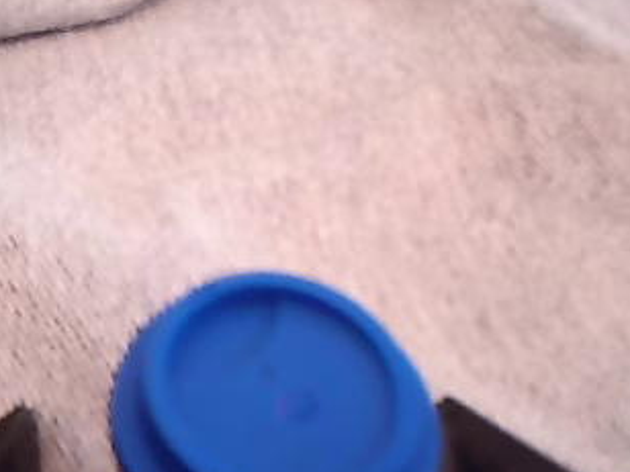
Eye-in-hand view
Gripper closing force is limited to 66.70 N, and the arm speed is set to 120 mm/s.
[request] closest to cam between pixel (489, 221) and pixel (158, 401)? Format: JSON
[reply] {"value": "pixel (158, 401)"}
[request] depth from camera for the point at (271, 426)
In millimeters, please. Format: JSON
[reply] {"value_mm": 93}
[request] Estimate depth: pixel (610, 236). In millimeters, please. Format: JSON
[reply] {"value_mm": 182}
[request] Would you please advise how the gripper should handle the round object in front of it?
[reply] Close the jaws gently on opposite sides of its outer edge and lift it slowly, keeping it level.
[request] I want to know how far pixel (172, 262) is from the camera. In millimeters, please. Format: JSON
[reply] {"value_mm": 158}
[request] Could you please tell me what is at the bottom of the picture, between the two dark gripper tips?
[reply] It is a round blue object with a raised rim, resembling a plastic cap or lid.
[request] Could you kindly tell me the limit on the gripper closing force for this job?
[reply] 66.70 N
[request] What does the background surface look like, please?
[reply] Pale, pinkish-beige and fabric-like
